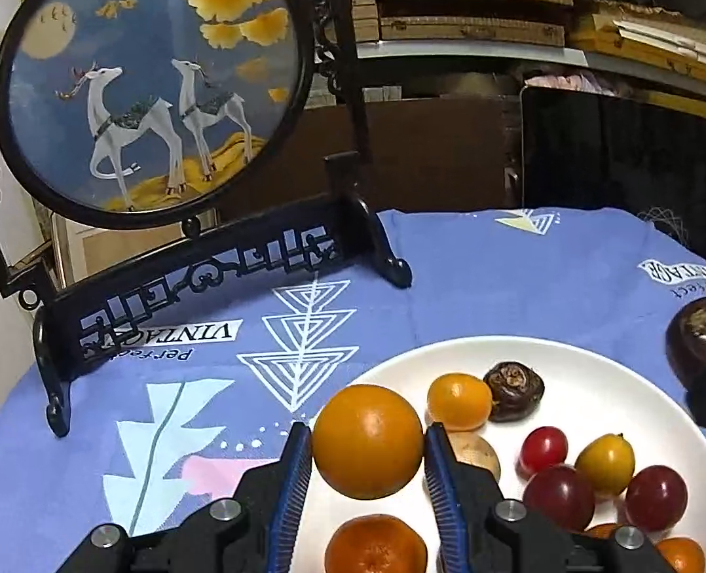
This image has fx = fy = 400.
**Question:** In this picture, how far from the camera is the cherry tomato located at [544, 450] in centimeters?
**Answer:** around 19.0 cm

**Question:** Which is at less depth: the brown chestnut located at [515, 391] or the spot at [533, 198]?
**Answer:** the brown chestnut located at [515, 391]

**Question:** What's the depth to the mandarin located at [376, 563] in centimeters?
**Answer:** around 13.4 cm

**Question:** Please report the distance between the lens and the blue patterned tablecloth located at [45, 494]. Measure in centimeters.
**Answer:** around 21.4 cm

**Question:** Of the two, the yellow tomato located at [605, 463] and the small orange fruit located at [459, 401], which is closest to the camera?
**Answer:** the yellow tomato

